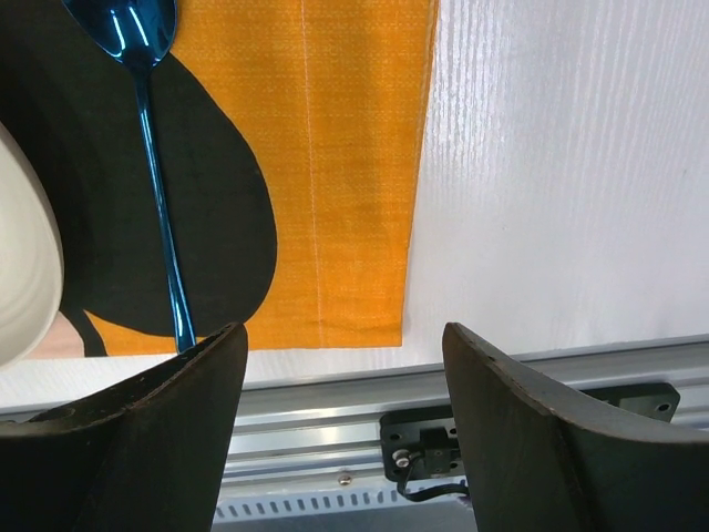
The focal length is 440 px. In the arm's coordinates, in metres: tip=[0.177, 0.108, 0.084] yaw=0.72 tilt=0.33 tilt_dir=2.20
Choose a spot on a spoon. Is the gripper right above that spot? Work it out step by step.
Spoon: pixel (134, 30)
Going straight down, the gripper lands at: (340, 233)
Gap right in the picture ≈ -0.074 m
Gap up in the picture ≈ 0.087 m
Picture right, in the arm's axes = (cos(yaw), sin(yaw)) = (cos(0.72), sin(0.72)) = (0.752, 0.659)
Picture up, in the arm's axes = (-sin(yaw), cos(yaw)) = (-0.659, 0.752)
Move = gap right * picture right + gap up * picture up = -0.074 * (0.752, 0.659) + 0.087 * (-0.659, 0.752) = (-0.113, 0.017) m
Goal = tip + move = (0.177, 0.108) + (-0.113, 0.017) = (0.064, 0.125) m
Length of the move = sqrt((-0.113)^2 + 0.017^2) = 0.114 m
Lined up (within 0.02 m)? 0.114 >= 0.02, so no
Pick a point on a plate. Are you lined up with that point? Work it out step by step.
Plate: pixel (30, 244)
Going straight down, the gripper lands at: (340, 233)
Gap right in the picture ≈ -0.142 m
Gap up in the picture ≈ 0.000 m
Picture right, in the arm's axes = (cos(yaw), sin(yaw)) = (cos(0.72), sin(0.72)) = (0.752, 0.659)
Picture up, in the arm's axes = (-sin(yaw), cos(yaw)) = (-0.659, 0.752)
Move = gap right * picture right + gap up * picture up = -0.142 * (0.752, 0.659) + 0.000 * (-0.659, 0.752) = (-0.107, -0.094) m
Goal = tip + move = (0.177, 0.108) + (-0.107, -0.094) = (0.070, 0.014) m
Length of the move = sqrt((-0.107)^2 + (-0.094)^2) = 0.142 m
Lined up (within 0.02 m)? 0.142 >= 0.02, so no
